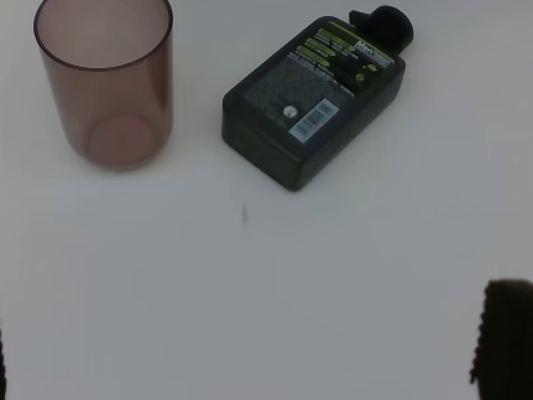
If the bottle near (314, 98) rolls and bumps the cup, does the cup get pushed right or left as the camera sees it?
Answer:
Left.
Turning the camera which way, right or left, would fail to move the cup toward the centre of the frame?
Answer:
Right.
